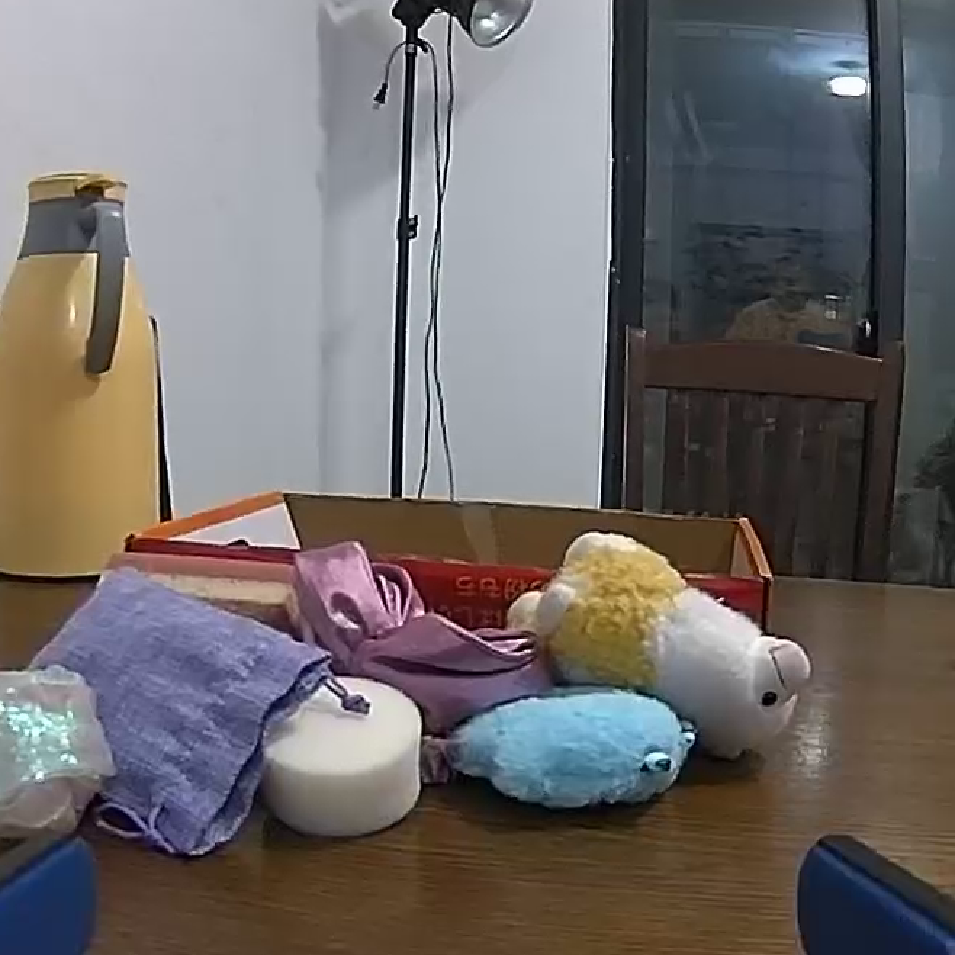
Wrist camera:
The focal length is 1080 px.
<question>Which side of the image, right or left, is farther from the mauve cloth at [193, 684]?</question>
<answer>Right</answer>
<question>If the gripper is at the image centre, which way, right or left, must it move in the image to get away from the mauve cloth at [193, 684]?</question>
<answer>Right</answer>
